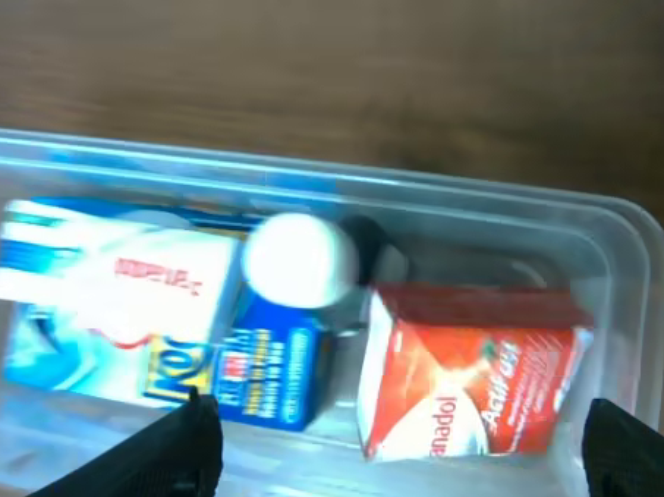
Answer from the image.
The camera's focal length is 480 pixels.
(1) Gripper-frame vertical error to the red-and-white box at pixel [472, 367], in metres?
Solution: The gripper's vertical error to the red-and-white box at pixel [472, 367], expressed in its own frame, is 0.043 m down.
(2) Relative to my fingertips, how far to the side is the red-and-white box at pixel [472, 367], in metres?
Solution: 0.027 m right to line up with the red-and-white box at pixel [472, 367].
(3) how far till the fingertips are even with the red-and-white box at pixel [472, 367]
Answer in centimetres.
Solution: About 8.0 cm, forward only.
